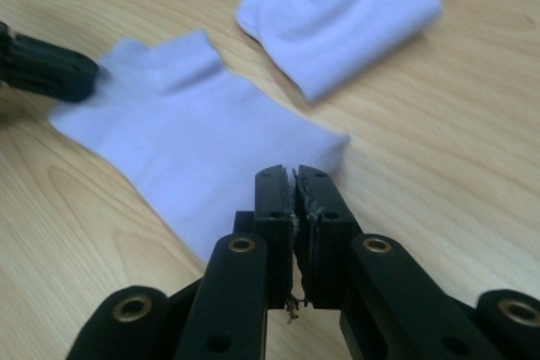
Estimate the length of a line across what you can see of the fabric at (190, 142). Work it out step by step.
True size: about 8.1 cm
Opposite edges: (143, 196), (246, 81)
Size in pixels = sqrt((246 - 143)^2 + (196 - 81)^2) = 154 px
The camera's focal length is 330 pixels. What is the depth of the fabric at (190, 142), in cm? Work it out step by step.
Distance = focal length * true size / size in pixels = 330 * 8.1 / 154 = 17.4 cm
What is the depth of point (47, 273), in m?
0.150
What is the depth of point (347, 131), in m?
0.162
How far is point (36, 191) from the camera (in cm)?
17.1
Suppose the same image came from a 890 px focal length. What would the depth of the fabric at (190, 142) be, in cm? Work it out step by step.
Distance = focal length * true size / size in pixels = 890 * 8.1 / 154 = 46.8 cm
